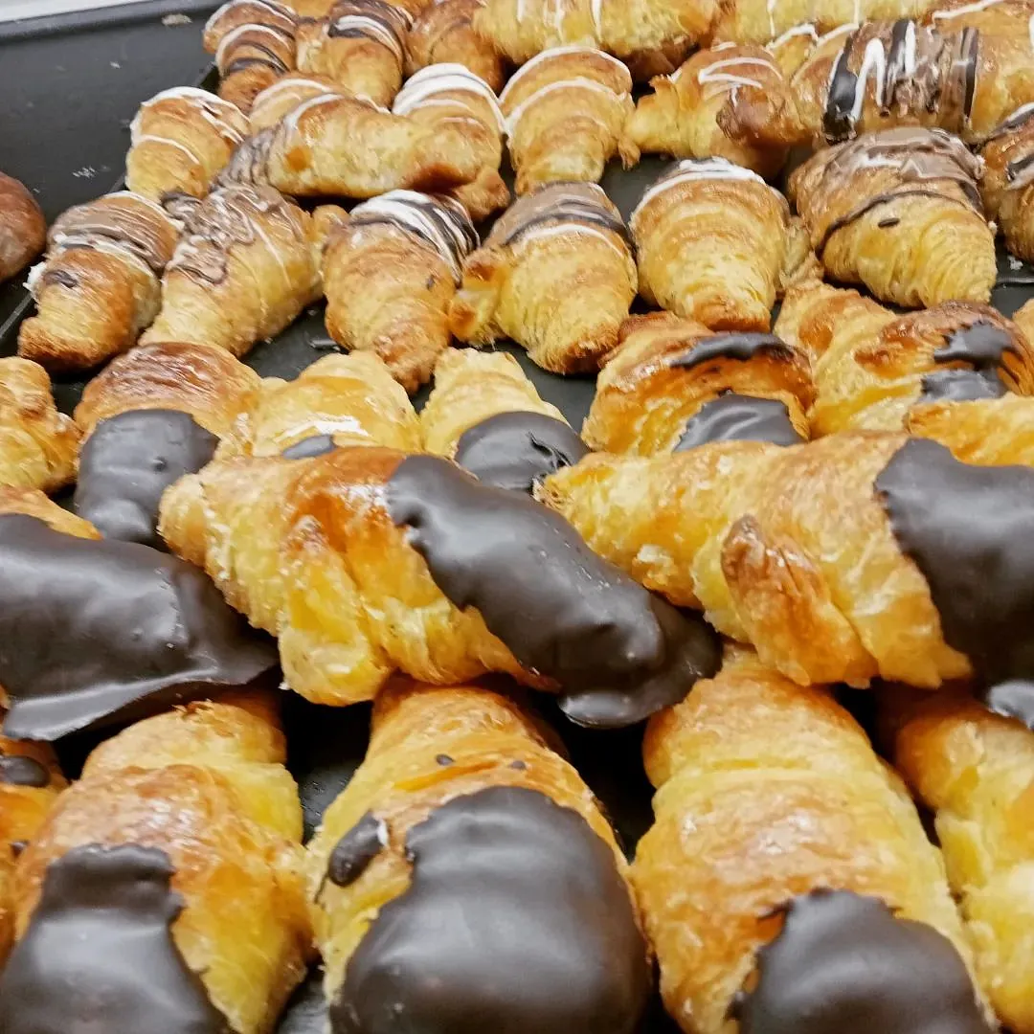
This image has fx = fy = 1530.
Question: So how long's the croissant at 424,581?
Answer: From one end to the other, the croissant at 424,581 is roughly 12.5 centimeters.

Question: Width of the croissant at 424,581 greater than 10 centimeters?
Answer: No.

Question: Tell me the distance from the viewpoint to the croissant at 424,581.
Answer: The estimated depth of the croissant at 424,581 from the camera is 33.4 centimeters.

